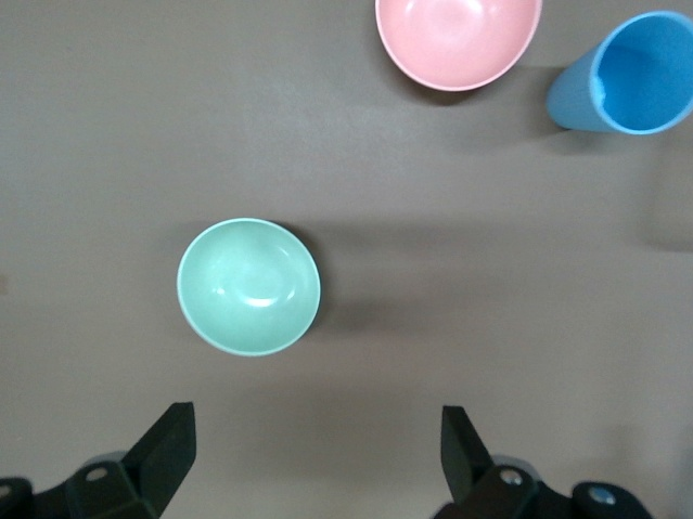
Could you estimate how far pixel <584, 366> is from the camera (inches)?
Maybe 18.1 inches.
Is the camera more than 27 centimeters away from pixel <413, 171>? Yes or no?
Yes
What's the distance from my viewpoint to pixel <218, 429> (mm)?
Somewhere near 490 millimeters.
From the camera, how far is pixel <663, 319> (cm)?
It's about 44.5 centimeters away.
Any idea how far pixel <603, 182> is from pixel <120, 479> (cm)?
roughly 46.1 centimeters
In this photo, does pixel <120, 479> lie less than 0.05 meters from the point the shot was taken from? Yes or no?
No
